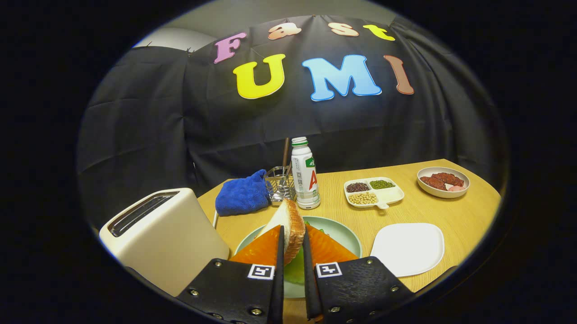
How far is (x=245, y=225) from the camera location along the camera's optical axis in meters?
0.332

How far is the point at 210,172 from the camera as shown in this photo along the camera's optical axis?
85.3 cm

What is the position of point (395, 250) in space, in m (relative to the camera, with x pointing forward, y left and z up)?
(0.164, -0.173, -0.161)

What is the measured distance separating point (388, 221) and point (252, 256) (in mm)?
295

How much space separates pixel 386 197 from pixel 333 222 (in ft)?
0.598

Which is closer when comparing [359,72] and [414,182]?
[414,182]

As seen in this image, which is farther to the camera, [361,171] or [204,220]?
[361,171]

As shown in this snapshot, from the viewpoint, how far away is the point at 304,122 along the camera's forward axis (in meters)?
0.667

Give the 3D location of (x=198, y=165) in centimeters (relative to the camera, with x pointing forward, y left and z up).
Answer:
(85.8, 64.7, 1.6)

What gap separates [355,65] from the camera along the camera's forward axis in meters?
0.518

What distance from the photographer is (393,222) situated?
0.242 metres

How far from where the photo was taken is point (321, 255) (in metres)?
0.084

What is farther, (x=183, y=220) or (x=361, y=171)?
(x=361, y=171)

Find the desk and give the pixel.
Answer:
(419,207)

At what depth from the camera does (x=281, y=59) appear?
0.582 meters

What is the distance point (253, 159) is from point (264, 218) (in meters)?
0.480

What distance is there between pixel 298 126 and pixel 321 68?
378 millimetres

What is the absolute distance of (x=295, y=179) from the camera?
0.364 metres
